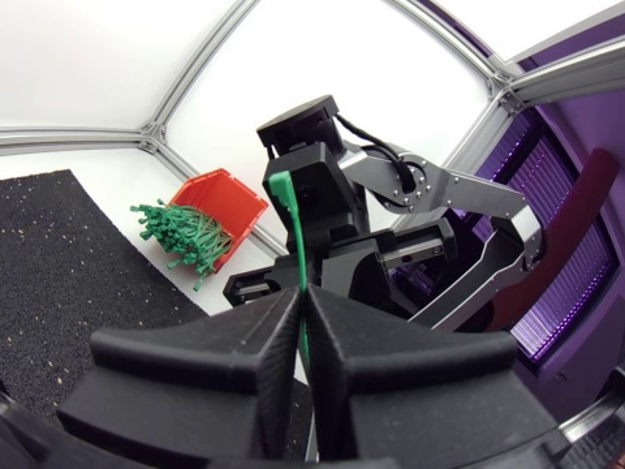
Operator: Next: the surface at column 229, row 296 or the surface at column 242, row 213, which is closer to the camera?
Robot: The surface at column 229, row 296.
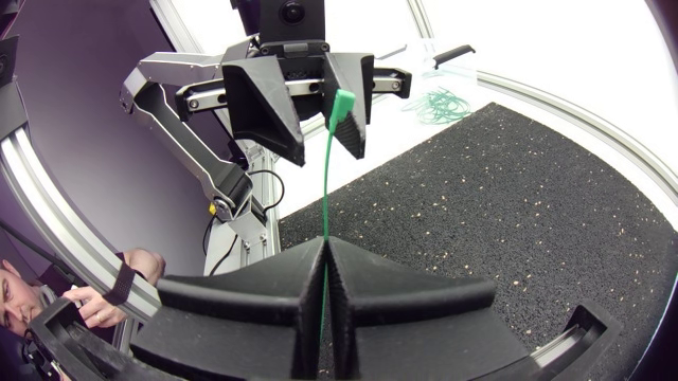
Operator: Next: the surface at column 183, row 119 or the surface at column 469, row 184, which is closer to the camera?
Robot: The surface at column 183, row 119.
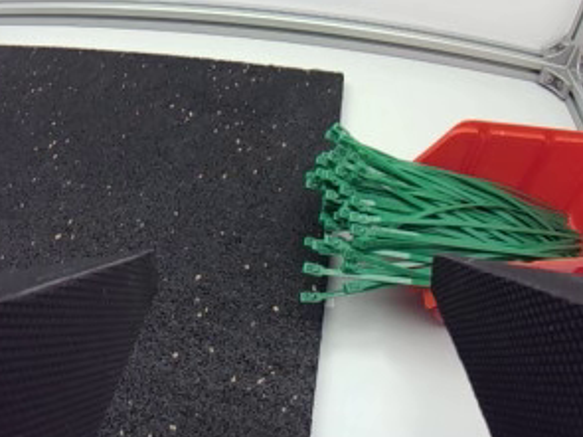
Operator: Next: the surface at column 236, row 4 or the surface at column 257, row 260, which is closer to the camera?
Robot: The surface at column 257, row 260.
